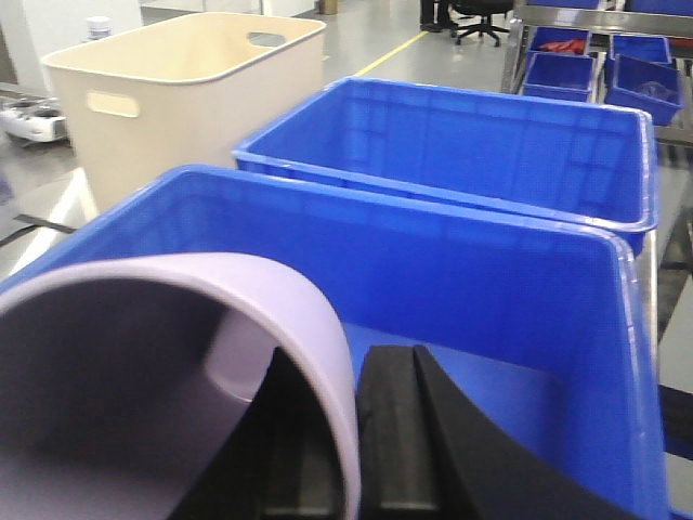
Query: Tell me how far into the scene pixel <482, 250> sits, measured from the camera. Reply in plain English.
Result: It's roughly 19 in from the lens.
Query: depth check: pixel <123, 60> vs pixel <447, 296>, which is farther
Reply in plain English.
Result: That would be pixel <123, 60>.
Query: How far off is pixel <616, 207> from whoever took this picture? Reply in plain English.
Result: Pixel <616, 207> sits about 25 in away.
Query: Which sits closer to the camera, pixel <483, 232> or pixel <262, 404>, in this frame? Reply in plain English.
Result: Going with pixel <262, 404>.
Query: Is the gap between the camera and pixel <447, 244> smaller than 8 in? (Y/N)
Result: N
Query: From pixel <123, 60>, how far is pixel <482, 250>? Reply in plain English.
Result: Around 23 in.
